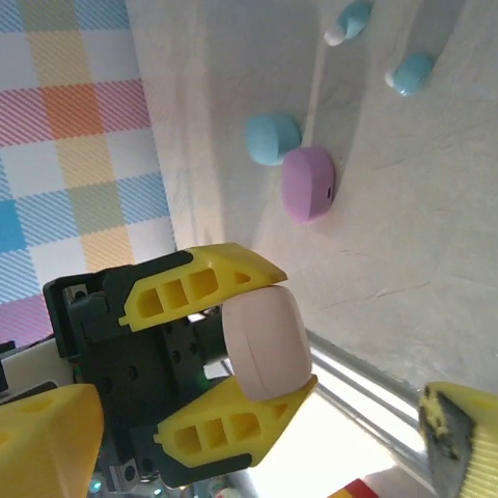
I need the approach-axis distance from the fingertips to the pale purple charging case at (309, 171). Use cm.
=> roughly 22.0 cm
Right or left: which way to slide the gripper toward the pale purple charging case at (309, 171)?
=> right
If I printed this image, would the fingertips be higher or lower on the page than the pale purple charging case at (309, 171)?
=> lower
